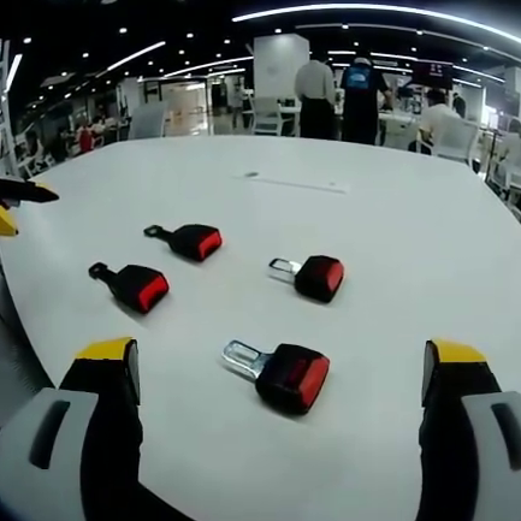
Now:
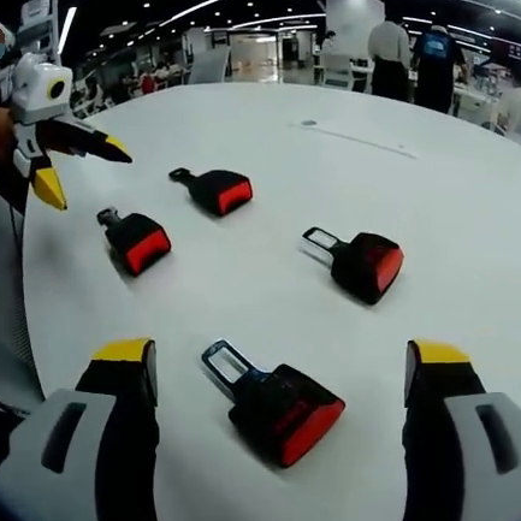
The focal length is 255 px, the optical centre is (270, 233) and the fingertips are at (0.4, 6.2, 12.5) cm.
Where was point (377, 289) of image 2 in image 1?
[329, 291]
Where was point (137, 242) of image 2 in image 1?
[144, 287]
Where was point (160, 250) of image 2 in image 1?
[162, 292]
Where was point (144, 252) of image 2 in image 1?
[151, 293]
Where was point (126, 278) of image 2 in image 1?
[136, 317]
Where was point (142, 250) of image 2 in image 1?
[149, 293]
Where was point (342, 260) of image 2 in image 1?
[300, 277]
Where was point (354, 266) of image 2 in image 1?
[310, 279]
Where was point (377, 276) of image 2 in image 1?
[327, 282]
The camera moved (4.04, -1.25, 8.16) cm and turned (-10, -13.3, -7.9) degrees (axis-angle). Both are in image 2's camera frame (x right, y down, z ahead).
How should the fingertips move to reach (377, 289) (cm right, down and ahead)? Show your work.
Same point in image 1: (329, 291)
Lens distortion: small
Without the rotation = (329, 291) rotated by (10, 13.3, 7.9) degrees = (387, 260)
Parallax in y = 260 - 289 = -29 px
Pixels from centre = 260 - 233 = 27 px
Depth = (focal length * move down - pixels from centre * move ahead) / parallax = (255 * (-1.25) - 27 * 8.16) / (-29) = (-318.75 - 220.32) / (-29) = -539.07 / (-29) = 18.6 cm
Right of the camera ≈ 8.4 cm
Down from the camera ≈ 4.4 cm
Offset = (right, down, depth) - fingertips = (8.4, 4.4, 18.6) - (0.4, 6.2, 12.5) = (8.0, -1.8, 6.1) cm
Would the fingertips close on that exact spot? no
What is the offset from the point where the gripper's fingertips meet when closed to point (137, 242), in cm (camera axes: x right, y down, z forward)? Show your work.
Same point in image 1: (144, 287)
Lens distortion: noticeable, but triangulation still works here
Without the rotation = (144, 287) rotated by (10, 13.3, 7.9) degrees = (210, 227)
Parallax in x = 210 - 137 = 73 px
Pixels from centre = 210 - 270 = -60 px
Depth = (focal length * move right - pixels from centre * move ahead) / parallax = (255 * 4.04 - (-60) * 8.16) / 73 = (1030.2 - (-489.6)) / 73 = 1519.8 / 73 = 20.8 cm
Right of the camera ≈ -12.0 cm
Down from the camera ≈ 0.8 cm
Offset = (right, down, depth) - fingertips = (-12.0, 0.8, 20.8) - (0.4, 6.2, 12.5) = (-12.4, -5.4, 8.3) cm
Would the fingertips close on that exact spot? no
